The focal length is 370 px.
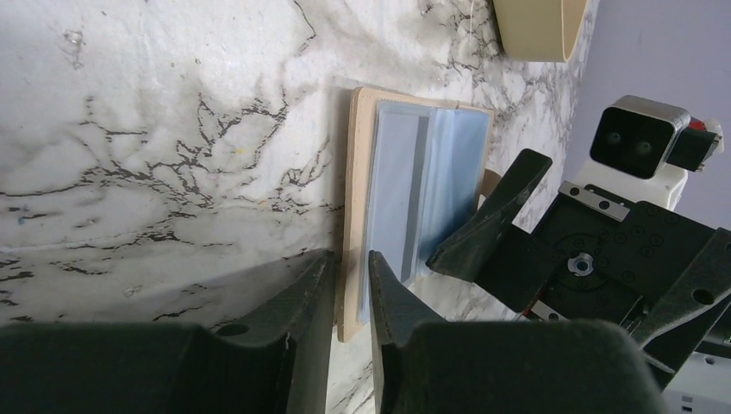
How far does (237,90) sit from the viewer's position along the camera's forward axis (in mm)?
103

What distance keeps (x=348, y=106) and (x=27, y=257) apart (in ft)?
0.346

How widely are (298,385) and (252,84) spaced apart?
0.266 ft

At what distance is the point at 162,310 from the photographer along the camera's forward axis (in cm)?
9.8

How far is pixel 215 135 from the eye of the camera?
101 millimetres

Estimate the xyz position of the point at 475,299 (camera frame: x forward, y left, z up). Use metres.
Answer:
(0.360, -0.103, -0.085)

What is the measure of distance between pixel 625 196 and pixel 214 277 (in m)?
0.254

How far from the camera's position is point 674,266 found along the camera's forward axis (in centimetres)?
20.7

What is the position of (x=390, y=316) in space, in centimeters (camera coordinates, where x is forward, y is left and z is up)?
(8.2, -0.5, -2.3)

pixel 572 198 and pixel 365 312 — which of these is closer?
pixel 365 312

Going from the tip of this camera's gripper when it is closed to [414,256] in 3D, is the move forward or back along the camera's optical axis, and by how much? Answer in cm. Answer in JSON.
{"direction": "forward", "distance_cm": 5.7}

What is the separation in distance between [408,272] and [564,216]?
0.129 meters

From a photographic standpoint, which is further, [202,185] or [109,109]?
[202,185]

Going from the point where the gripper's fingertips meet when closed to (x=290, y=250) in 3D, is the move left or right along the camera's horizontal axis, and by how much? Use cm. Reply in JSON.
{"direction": "left", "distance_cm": 2.1}

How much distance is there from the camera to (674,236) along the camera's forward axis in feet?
0.691

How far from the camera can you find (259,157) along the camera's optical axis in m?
0.114

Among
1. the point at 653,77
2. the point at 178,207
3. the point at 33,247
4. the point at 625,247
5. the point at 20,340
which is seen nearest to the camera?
the point at 20,340

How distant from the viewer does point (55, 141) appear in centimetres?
7.3

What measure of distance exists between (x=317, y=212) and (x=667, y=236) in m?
0.204

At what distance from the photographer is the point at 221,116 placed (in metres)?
0.101

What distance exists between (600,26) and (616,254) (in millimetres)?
648

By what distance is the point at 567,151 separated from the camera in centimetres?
70.2

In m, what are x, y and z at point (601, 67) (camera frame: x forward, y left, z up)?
(0.683, -0.429, 0.265)

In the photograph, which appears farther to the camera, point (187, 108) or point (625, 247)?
point (625, 247)

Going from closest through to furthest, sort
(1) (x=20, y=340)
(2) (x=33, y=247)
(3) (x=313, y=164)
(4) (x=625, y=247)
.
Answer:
(1) (x=20, y=340)
(2) (x=33, y=247)
(3) (x=313, y=164)
(4) (x=625, y=247)

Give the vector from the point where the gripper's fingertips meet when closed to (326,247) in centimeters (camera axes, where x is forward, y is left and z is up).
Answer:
(0.2, 1.0, 0.4)

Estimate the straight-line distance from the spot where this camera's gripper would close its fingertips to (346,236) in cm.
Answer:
1.0
